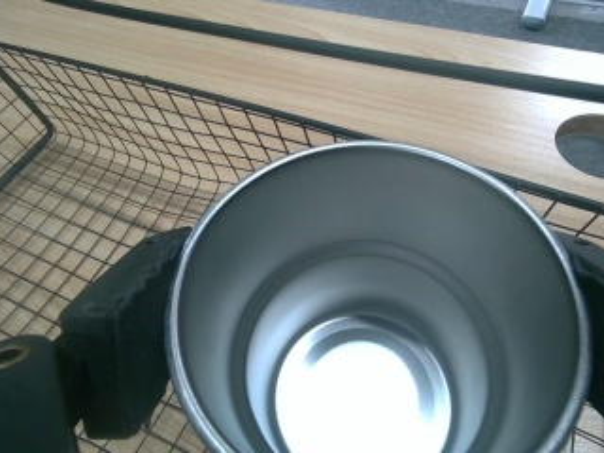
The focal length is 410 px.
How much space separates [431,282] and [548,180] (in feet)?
0.526

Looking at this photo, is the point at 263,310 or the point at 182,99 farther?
the point at 182,99

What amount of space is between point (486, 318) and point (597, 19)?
65.26 inches

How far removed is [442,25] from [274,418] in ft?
5.113

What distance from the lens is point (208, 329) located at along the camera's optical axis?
0.267 ft

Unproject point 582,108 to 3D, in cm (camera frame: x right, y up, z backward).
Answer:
(17.1, 7.2, -24.0)

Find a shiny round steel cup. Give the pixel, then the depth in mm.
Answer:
(369, 312), 115 mm

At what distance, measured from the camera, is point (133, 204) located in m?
0.247

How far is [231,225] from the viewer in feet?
0.278

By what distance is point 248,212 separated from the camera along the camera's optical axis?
0.284 feet

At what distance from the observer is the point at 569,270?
69 millimetres

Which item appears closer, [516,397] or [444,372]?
[516,397]

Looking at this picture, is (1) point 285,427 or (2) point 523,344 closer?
(2) point 523,344

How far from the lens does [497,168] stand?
22.5 cm

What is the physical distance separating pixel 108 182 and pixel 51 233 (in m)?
0.043

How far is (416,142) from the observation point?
243mm

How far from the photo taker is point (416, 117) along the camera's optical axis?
254 millimetres

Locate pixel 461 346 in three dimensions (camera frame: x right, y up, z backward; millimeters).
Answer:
(38, -29, -96)
